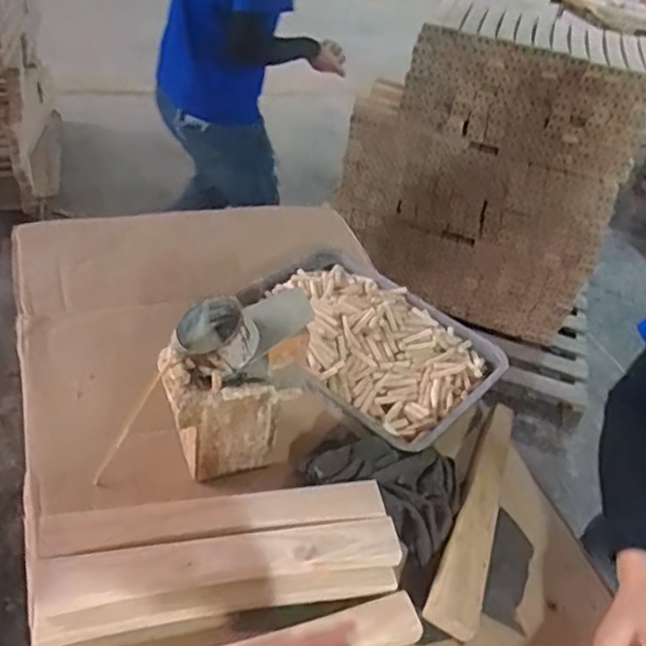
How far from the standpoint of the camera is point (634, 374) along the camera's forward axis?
2.617 feet

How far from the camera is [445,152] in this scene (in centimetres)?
191.9

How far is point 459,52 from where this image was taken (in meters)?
1.717

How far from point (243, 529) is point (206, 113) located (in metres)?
1.277

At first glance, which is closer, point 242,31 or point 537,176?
point 242,31

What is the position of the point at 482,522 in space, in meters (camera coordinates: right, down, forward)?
(0.191, 0.240, 0.788)

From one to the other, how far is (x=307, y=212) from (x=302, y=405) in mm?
516

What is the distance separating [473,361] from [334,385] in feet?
0.751

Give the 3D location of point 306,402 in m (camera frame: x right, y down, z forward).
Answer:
(-0.023, 0.113, 0.933)

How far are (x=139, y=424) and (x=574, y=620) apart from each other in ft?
1.892

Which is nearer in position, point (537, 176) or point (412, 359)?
point (412, 359)

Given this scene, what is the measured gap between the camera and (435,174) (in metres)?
1.982

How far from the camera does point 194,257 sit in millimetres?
1150

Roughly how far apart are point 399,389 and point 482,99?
1116 mm

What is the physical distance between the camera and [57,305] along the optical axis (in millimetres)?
1030

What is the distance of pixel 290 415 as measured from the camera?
35.71 inches

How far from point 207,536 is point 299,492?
0.117 metres

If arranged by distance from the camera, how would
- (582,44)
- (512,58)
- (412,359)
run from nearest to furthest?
(412,359) < (512,58) < (582,44)

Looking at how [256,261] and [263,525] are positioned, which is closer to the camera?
[263,525]

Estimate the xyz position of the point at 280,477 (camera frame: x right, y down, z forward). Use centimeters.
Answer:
(-5.4, 19.6, 83.2)

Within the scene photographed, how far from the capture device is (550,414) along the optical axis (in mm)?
2133

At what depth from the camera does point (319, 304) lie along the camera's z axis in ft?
3.366

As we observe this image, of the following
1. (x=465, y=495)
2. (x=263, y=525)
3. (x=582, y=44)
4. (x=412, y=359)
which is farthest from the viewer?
(x=582, y=44)
